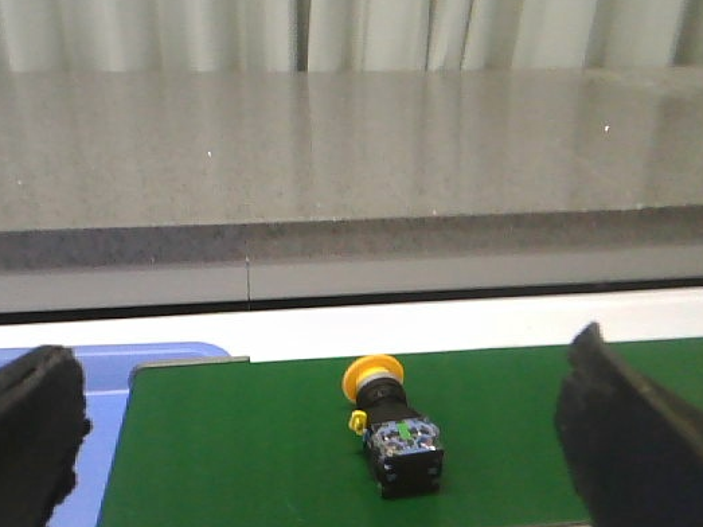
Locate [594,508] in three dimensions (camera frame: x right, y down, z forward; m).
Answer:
(0.033, 0.033, 0.092)

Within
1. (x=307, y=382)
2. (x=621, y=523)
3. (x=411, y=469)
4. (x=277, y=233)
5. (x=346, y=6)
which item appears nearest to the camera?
(x=621, y=523)

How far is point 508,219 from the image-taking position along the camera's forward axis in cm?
62.5

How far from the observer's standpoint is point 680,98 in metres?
1.02

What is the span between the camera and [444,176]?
0.71 m

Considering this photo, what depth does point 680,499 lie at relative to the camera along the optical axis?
2.97 inches

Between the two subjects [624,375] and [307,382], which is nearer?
[624,375]

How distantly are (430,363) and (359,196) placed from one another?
0.25m

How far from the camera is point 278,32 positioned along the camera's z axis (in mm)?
1108

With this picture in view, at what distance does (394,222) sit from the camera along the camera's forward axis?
0.61 meters

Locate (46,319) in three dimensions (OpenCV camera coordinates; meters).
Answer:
(-0.286, 0.052, 0.615)

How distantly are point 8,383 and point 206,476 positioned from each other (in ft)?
0.97

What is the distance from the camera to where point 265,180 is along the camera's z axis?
689mm

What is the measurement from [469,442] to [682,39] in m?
1.11

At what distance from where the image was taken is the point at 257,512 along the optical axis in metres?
0.34

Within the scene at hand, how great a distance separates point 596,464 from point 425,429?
26.4cm

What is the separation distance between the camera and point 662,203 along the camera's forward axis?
2.115 ft

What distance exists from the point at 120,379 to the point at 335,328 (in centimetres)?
19.6

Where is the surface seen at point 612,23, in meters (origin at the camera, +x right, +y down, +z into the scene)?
(0.466, -0.429, 1.187)

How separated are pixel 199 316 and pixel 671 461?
1.918 ft

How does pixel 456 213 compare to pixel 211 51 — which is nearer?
pixel 456 213

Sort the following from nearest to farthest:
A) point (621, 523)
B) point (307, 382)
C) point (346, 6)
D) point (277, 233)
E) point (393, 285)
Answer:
point (621, 523), point (307, 382), point (277, 233), point (393, 285), point (346, 6)

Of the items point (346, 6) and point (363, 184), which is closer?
point (363, 184)
